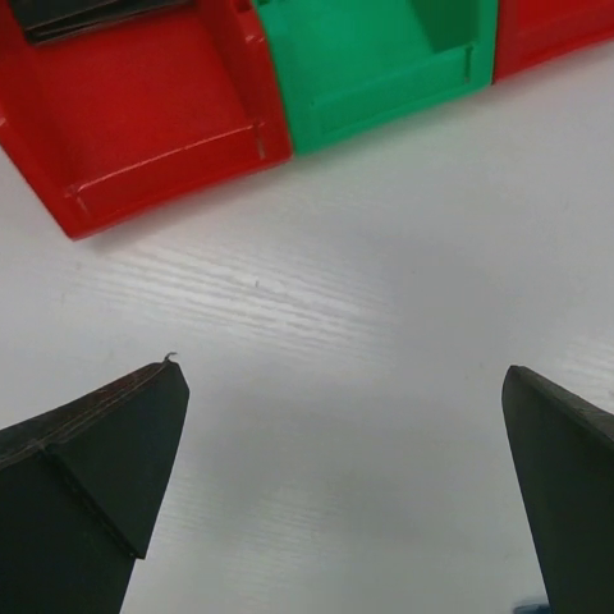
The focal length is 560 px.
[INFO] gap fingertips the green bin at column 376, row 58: 0.246 metres
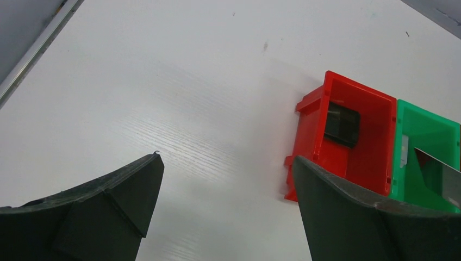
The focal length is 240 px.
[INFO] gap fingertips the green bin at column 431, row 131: 0.404 metres
